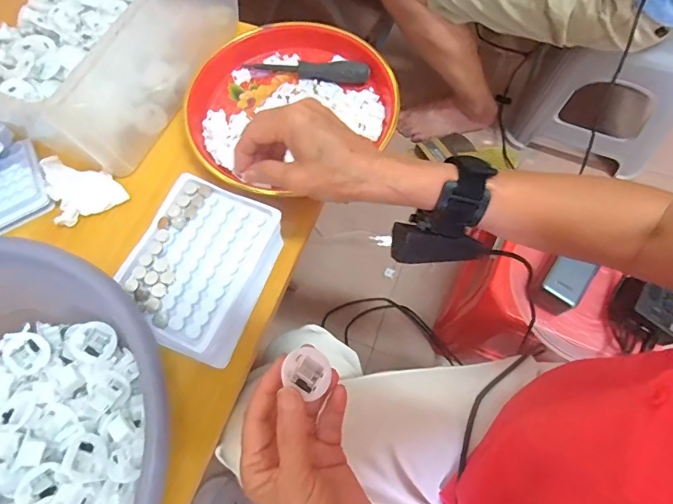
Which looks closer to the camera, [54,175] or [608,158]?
[54,175]

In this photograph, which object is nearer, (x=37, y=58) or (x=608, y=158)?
(x=37, y=58)

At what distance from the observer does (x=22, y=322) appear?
1.267ft

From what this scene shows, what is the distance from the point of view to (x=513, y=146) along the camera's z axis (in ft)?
3.424

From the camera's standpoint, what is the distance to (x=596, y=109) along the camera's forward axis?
0.892 meters

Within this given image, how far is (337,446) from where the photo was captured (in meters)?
0.304

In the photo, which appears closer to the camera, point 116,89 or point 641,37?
point 116,89

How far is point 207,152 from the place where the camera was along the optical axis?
1.520 ft

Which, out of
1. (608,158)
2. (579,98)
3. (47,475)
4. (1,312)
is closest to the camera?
(47,475)

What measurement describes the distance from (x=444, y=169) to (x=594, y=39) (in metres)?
0.599

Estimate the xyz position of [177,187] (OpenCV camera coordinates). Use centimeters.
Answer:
(-13.6, -5.5, 38.1)

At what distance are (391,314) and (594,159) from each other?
23.50 inches

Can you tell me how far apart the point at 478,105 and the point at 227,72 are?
670 millimetres

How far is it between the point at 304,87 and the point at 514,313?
16.76 inches

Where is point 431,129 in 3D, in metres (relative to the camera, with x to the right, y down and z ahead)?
(0.226, -0.291, 1.053)

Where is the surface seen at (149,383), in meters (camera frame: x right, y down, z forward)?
(-0.120, 0.084, 0.284)

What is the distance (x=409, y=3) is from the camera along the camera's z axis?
0.747 meters

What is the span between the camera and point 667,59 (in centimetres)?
76.8

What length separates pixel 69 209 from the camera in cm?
43.5

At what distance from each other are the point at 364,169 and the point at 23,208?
0.349 metres

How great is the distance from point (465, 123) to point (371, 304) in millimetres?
481

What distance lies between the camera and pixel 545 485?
29.9 centimetres

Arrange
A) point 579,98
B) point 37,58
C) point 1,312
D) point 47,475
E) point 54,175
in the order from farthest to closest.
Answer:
point 579,98 > point 37,58 > point 54,175 > point 1,312 > point 47,475
